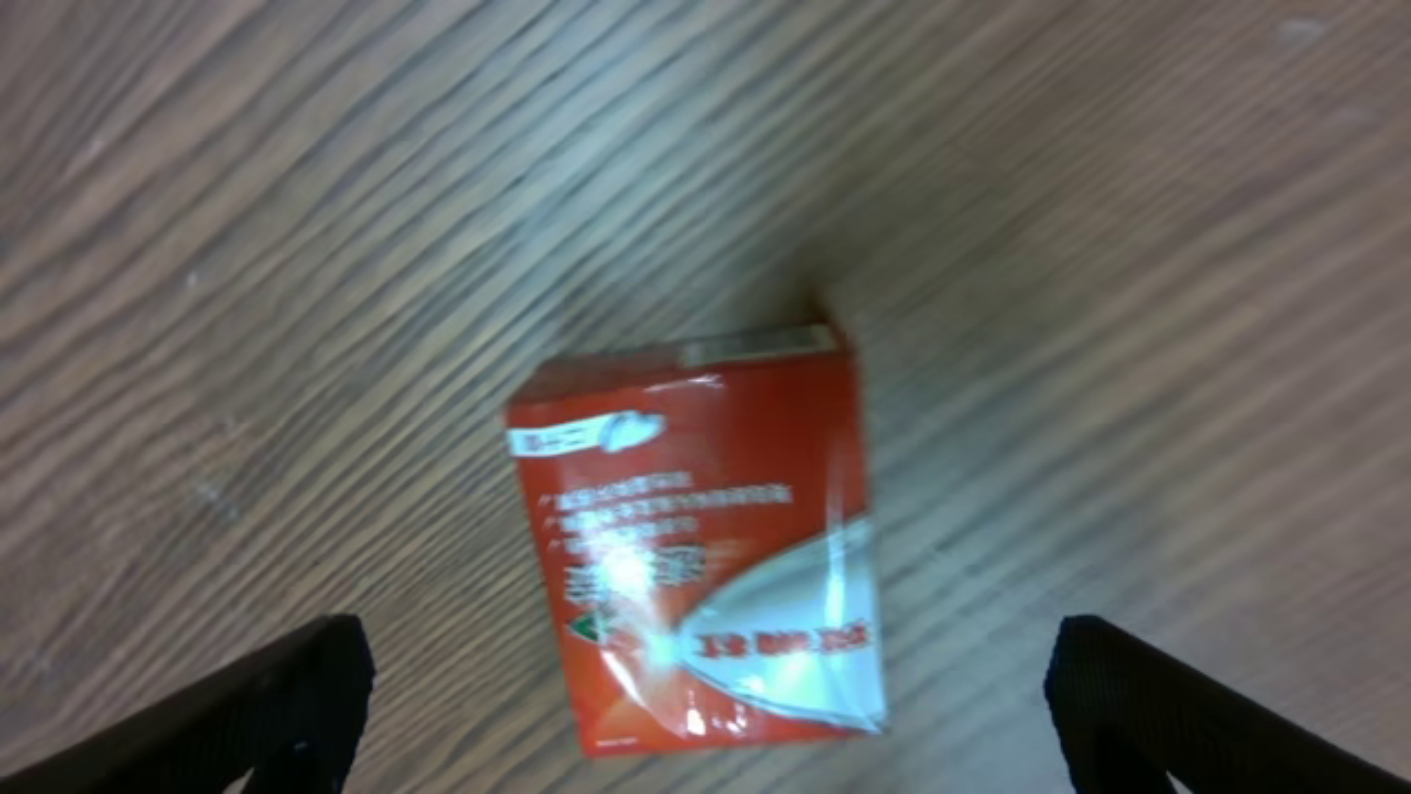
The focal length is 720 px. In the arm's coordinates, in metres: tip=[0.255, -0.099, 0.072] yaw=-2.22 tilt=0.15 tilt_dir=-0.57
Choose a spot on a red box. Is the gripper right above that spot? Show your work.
Red box: at (688, 442)
Going straight down, the gripper lands at: (703, 497)
Gap right in the image ≈ -0.003 m
Gap up in the image ≈ 0.012 m
Image right, in the arm's axes = (cos(yaw), sin(yaw)) = (cos(-2.22), sin(-2.22)) = (-0.605, -0.797)
Image up, in the arm's axes = (-sin(yaw), cos(yaw)) = (0.797, -0.605)
Move = gap right · image right + gap up · image up = -0.003 · (-0.605, -0.797) + 0.012 · (0.797, -0.605) = (0.011, -0.005) m
Goal = tip + move = (0.255, -0.099) + (0.011, -0.005) = (0.266, -0.104) m
Length of the move = √(0.011² + (-0.005)²) = 0.012 m
Lined up (within 0.02 m)? 0.012 < 0.02, so yes
